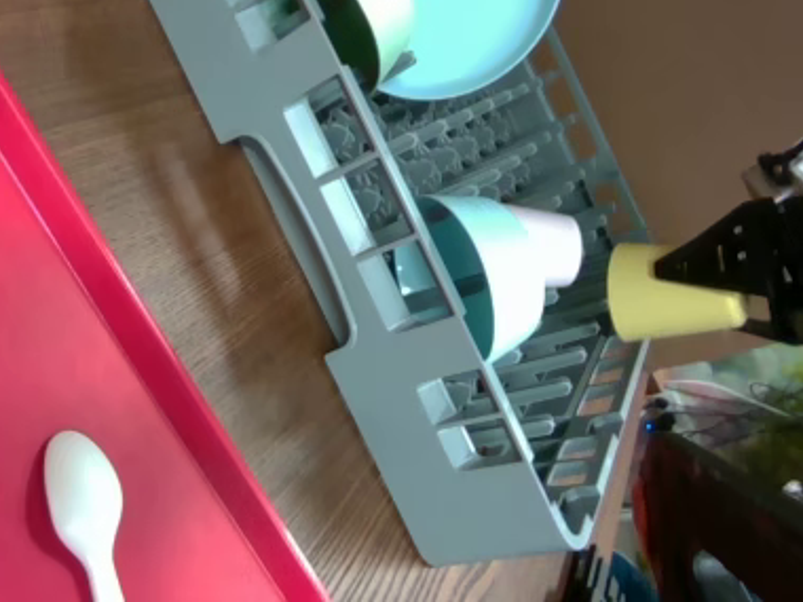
Lining the jaws up with the white spoon requires a translation of 3.8 inches to the left and 6.0 inches down.
The gripper's remaining advance to be level with the white spoon is 5.6 inches.
